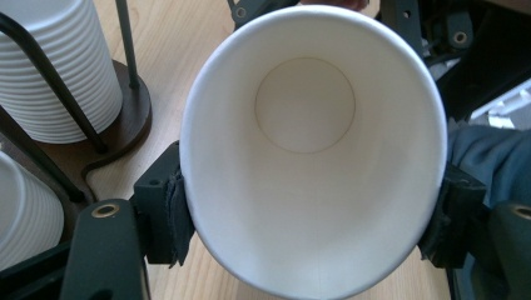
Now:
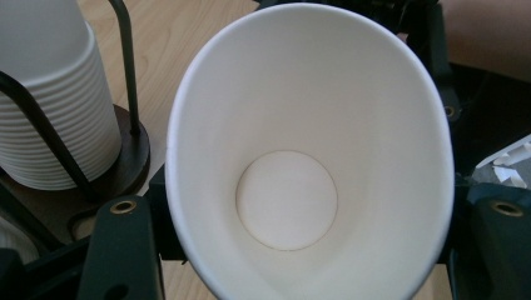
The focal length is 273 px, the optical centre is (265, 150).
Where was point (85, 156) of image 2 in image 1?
[91, 107]
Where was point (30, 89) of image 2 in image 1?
[33, 34]
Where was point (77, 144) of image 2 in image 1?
[82, 94]
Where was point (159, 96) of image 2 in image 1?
[154, 50]
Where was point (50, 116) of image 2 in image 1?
[54, 64]
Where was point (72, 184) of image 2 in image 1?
[81, 136]
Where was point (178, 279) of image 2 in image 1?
hidden
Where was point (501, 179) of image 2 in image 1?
[495, 128]
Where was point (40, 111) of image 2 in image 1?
[45, 56]
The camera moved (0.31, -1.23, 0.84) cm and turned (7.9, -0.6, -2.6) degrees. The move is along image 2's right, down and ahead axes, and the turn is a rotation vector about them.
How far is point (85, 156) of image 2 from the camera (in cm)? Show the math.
Match in image 1: (91, 107)
Lens distortion: small
Corrected for the turn = (91, 107) rotated by (-7.9, 0.6, 2.6) degrees = (99, 138)
Disparity in y = 138 - 156 = -18 px
Pixels from centre = 138 - 150 = -12 px
Depth = (focal length × move down - pixels from centre × move ahead) / disparity = (273 × (-1.23) - (-12) × 0.84) / (-18) = (-335.79 - (-10.08)) / (-18) = -325.71 / (-18) = 18.1 cm
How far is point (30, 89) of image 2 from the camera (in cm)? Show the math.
Match in image 1: (33, 34)
Lens distortion: small
Corrected for the turn = (33, 34) rotated by (-7.9, 0.6, 2.6) degrees = (53, 67)
Disparity in x = 53 - 30 = 23 px
Pixels from centre = 53 - 265 = -212 px
Depth = (focal length × move right - pixels from centre × move ahead) / disparity = (273 × 0.31 - (-212) × 0.84) / 23 = (84.63 - (-178.08)) / 23 = 262.71 / 23 = 11.4 cm
